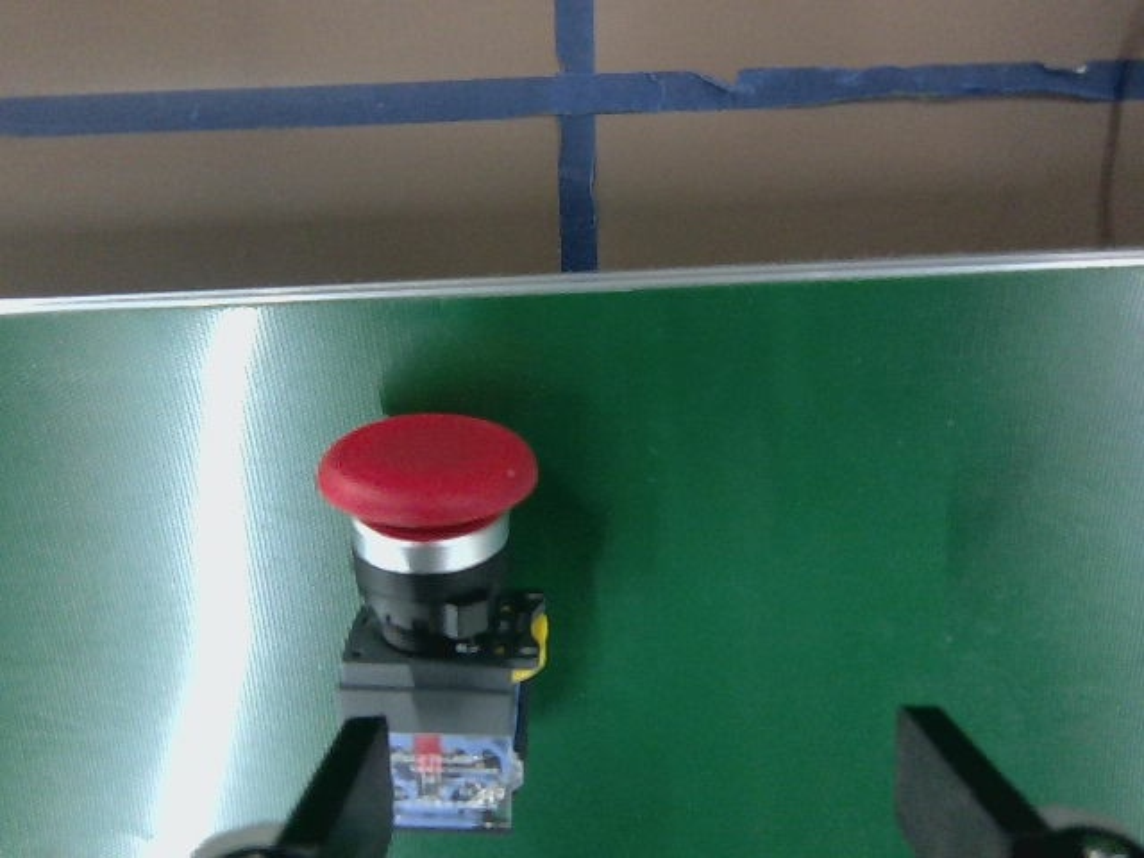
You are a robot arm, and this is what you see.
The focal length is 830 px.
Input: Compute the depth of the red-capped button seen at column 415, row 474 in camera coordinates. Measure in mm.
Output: about 147 millimeters
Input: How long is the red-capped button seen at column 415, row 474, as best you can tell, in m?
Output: about 0.039 meters
